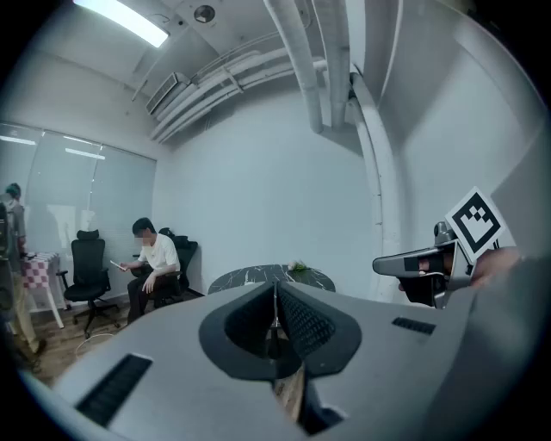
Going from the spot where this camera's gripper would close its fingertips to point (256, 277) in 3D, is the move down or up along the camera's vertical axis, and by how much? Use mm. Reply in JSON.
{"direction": "down", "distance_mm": 403}

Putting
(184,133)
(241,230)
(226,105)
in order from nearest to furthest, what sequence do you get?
(241,230)
(226,105)
(184,133)

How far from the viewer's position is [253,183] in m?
1.437

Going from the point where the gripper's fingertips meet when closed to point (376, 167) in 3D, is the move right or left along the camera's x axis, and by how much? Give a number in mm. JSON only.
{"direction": "right", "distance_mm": 603}

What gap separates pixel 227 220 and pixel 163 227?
5.897 feet

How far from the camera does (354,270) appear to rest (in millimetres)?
1027

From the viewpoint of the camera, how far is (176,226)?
2016mm

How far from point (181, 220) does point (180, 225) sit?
0.095 meters

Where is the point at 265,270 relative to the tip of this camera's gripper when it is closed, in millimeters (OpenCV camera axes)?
(-97, 408, 996)

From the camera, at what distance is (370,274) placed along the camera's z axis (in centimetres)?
96.9

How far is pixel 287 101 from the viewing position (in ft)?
4.384

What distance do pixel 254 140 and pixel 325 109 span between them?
924mm

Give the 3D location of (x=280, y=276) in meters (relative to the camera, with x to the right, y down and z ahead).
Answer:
(0.036, 0.456, 0.970)

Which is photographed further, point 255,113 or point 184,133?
point 184,133

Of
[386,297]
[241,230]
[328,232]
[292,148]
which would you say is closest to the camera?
[386,297]

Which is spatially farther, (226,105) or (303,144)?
(226,105)

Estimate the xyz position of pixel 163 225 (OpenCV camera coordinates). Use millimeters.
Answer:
(-2277, 146, 2157)

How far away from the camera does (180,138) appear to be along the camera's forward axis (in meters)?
2.211

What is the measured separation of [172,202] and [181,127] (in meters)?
1.416

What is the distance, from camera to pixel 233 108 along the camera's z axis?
65.72 inches

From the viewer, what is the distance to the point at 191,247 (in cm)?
165.0

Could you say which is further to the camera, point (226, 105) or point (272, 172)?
point (226, 105)

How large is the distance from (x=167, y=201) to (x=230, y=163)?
1746mm

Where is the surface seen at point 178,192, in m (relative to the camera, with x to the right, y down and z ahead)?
(-1.765, -0.466, 2.032)

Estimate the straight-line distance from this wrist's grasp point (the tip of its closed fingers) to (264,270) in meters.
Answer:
1.071

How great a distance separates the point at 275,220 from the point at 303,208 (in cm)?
30.9

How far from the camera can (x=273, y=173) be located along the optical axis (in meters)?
1.355
